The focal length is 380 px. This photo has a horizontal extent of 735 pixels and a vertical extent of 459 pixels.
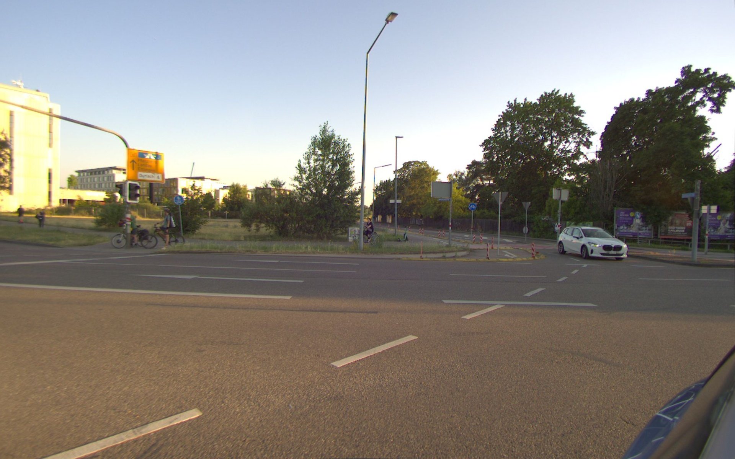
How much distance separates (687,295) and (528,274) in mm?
3806

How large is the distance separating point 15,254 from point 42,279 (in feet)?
27.0

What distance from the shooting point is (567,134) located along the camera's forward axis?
5305cm

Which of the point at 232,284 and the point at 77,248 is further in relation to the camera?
the point at 77,248

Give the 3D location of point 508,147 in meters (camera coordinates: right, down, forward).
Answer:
(23.56, -12.05, 61.29)

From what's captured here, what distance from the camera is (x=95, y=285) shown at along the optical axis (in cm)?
814

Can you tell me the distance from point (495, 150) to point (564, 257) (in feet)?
146

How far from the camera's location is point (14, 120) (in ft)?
256

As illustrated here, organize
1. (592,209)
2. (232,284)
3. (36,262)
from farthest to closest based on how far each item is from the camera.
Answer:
(592,209) → (36,262) → (232,284)

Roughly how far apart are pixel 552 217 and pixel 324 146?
116 ft

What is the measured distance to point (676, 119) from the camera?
32.9 meters

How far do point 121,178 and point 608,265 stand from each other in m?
21.8

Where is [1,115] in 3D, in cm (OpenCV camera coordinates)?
(-7253, -2119, 7627)

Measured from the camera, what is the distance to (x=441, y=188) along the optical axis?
87.5 ft

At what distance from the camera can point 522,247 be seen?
2471 centimetres

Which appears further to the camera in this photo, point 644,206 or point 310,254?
point 644,206

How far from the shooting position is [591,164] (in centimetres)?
4286

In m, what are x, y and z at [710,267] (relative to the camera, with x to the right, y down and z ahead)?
(13.75, 1.63, 15.03)

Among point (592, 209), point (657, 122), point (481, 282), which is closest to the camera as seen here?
point (481, 282)

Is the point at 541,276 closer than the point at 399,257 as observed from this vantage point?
Yes

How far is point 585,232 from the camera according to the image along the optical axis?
63.3 ft

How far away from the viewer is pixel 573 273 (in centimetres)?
1214

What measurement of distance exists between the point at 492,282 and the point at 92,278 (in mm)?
9904
